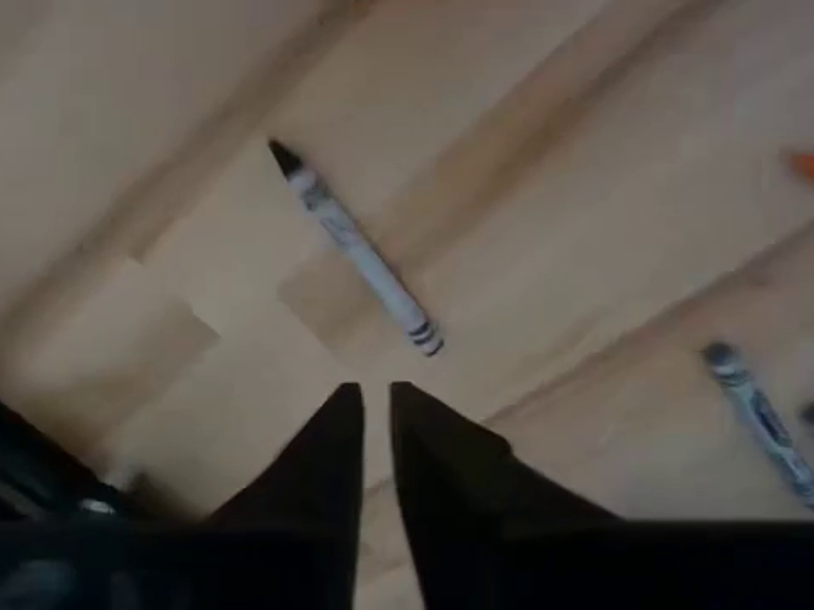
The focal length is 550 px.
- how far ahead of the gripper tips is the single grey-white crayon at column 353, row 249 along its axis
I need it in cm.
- roughly 8.6 cm
